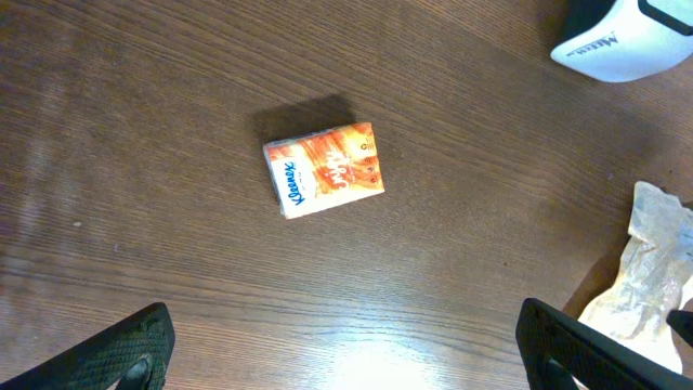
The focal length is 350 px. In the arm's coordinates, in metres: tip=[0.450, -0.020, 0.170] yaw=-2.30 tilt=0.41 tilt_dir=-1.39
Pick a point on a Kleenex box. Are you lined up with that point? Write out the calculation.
Kleenex box: at (326, 170)
Going straight down, the gripper lands at: (287, 216)
Offset right in the image ~ 0.027 m
Offset up in the image ~ 0.031 m
Image right, in the arm's axes = (cos(yaw), sin(yaw)) = (cos(-2.30), sin(-2.30)) = (-0.666, -0.746)
Image up, in the arm's axes = (-sin(yaw), cos(yaw)) = (0.746, -0.666)
Move = offset right * image right + offset up * image up = 0.027 * (-0.666, -0.746) + 0.031 * (0.746, -0.666) = (0.005, -0.041) m
New position = tip + move = (0.450, -0.020) + (0.005, -0.041) = (0.455, -0.061) m
Length of the move = sqrt(0.005**2 + (-0.041)**2) = 0.041 m
Lined up (within 0.02 m)? 0.041 >= 0.02, so no
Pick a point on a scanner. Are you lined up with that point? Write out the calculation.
Scanner: at (623, 38)
Going straight down, the gripper lands at: (287, 216)
Offset right in the image ~ 0.247 m
Offset up in the image ~ 0.131 m
Image right, in the arm's axes = (cos(yaw), sin(yaw)) = (cos(-2.30), sin(-2.30)) = (-0.666, -0.746)
Image up, in the arm's axes = (-sin(yaw), cos(yaw)) = (0.746, -0.666)
Move = offset right * image right + offset up * image up = 0.247 * (-0.666, -0.746) + 0.131 * (0.746, -0.666) = (-0.067, -0.272) m
New position = tip + move = (0.450, -0.020) + (-0.067, -0.272) = (0.383, -0.292) m
Length of the move = sqrt((-0.067)**2 + (-0.272)**2) = 0.280 m
Lined up (within 0.02 m)? 0.280 >= 0.02, so no
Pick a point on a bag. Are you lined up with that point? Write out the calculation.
Bag: at (644, 283)
Going straight down, the gripper lands at: (287, 216)
Offset right in the image ~ 0.393 m
Offset up in the image ~ -0.096 m
Image right, in the arm's axes = (cos(yaw), sin(yaw)) = (cos(-2.30), sin(-2.30)) = (-0.666, -0.746)
Image up, in the arm's axes = (-sin(yaw), cos(yaw)) = (0.746, -0.666)
Move = offset right * image right + offset up * image up = 0.393 * (-0.666, -0.746) + (-0.096) * (0.746, -0.666) = (-0.333, -0.229) m
New position = tip + move = (0.450, -0.020) + (-0.333, -0.229) = (0.117, -0.249) m
Length of the move = sqrt((-0.333)**2 + (-0.229)**2) = 0.404 m
Lined up (within 0.02 m)? 0.404 >= 0.02, so no
